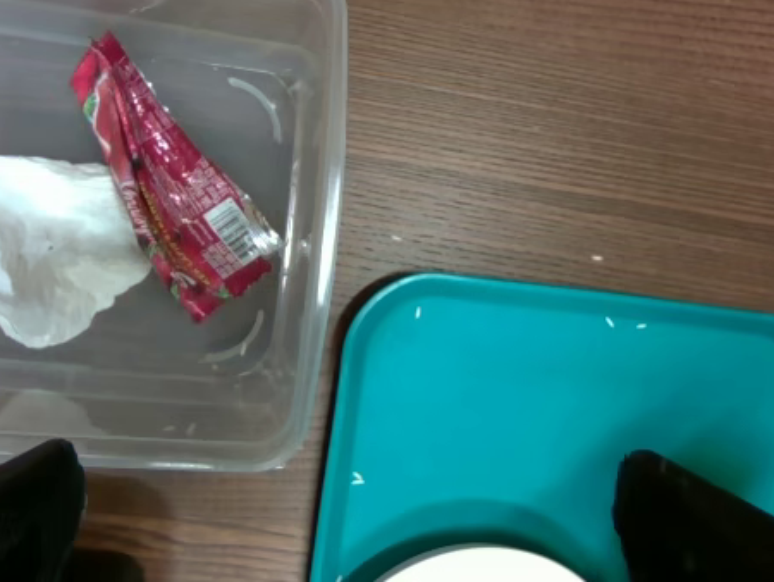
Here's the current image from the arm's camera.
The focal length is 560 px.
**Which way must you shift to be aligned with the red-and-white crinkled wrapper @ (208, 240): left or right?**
Left, no doubt.

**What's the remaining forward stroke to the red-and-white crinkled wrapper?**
That'd be 0.187 m.

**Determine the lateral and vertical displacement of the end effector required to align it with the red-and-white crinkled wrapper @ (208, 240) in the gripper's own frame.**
The gripper should go 0.071 m left and 0.036 m down.

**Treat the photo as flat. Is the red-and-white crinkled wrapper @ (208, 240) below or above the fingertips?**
The red-and-white crinkled wrapper @ (208, 240) appears above the fingertips in the photo.

